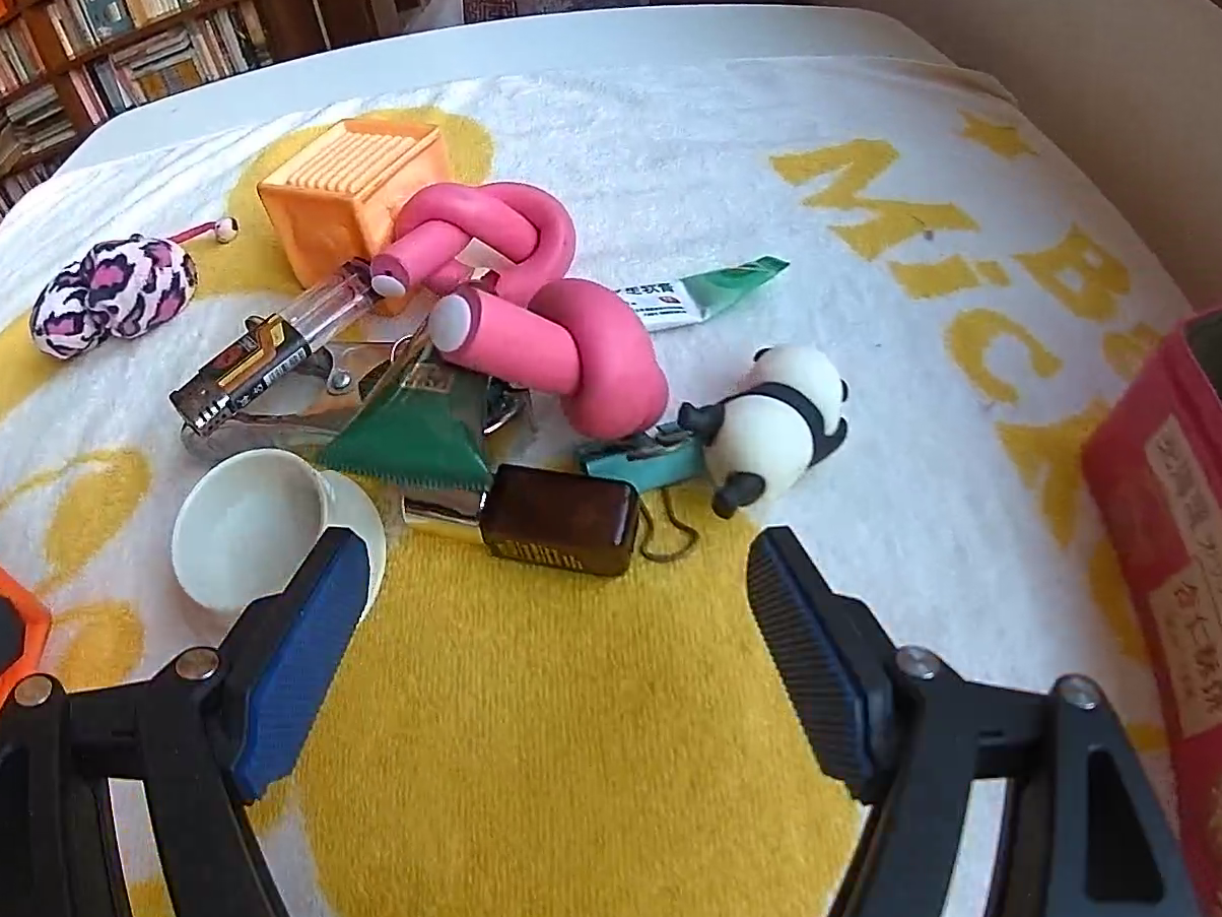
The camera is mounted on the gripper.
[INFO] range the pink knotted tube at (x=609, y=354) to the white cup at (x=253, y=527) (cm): 12.0
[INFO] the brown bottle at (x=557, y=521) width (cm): 2.3
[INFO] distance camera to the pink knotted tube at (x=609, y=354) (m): 0.131
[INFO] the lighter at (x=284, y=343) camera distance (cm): 17.9
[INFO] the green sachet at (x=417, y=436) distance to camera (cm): 10.4
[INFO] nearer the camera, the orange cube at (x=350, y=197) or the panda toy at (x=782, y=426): panda toy
